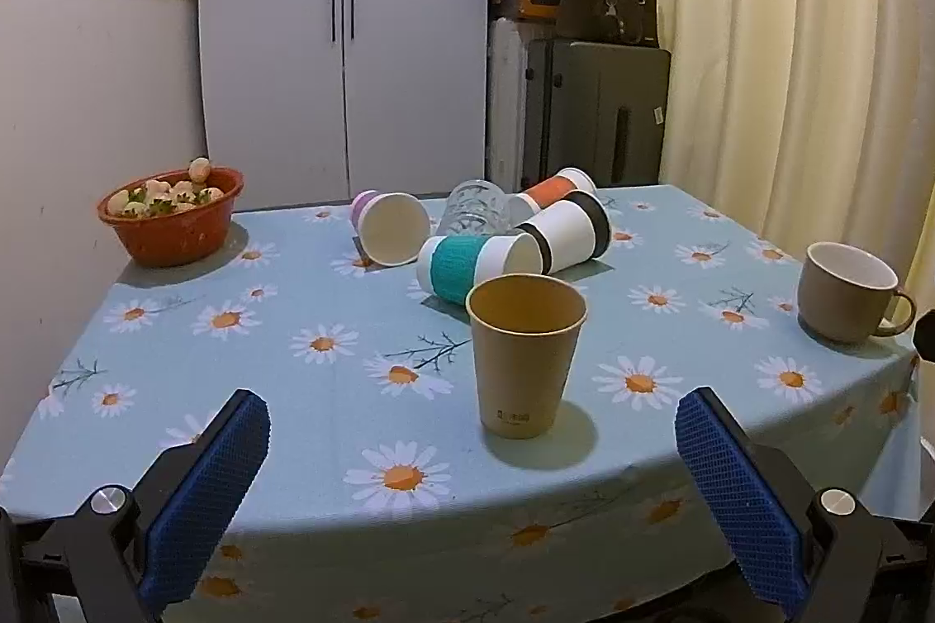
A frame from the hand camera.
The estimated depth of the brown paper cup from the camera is 269 mm.
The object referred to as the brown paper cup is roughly 102 mm long.
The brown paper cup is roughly 55 mm across.
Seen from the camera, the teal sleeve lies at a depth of 421 mm.
